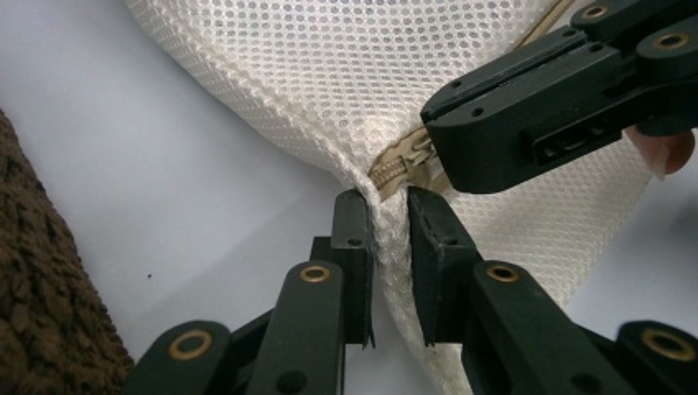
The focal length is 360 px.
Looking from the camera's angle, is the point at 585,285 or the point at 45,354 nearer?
the point at 45,354

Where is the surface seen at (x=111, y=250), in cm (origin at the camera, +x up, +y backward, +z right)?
(-1.8, -11.7, -7.8)

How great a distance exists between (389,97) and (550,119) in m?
0.051

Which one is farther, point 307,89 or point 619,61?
point 307,89

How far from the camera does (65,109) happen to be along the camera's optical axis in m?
0.146

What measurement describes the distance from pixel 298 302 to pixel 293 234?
71 millimetres

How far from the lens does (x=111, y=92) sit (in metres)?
0.154

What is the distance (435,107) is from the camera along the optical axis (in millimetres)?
81

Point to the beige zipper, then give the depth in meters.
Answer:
[392, 165], 0.091 meters

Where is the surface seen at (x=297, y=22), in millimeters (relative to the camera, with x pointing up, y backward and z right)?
(61, -124, -18)

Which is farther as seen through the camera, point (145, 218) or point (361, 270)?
point (145, 218)

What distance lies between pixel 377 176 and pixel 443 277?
0.031 metres

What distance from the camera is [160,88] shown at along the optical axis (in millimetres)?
159

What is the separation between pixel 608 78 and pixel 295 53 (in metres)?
0.090

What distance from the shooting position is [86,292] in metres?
0.091

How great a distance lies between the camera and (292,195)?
0.448 feet

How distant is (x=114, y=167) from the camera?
13.4cm

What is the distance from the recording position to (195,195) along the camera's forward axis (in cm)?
13.2
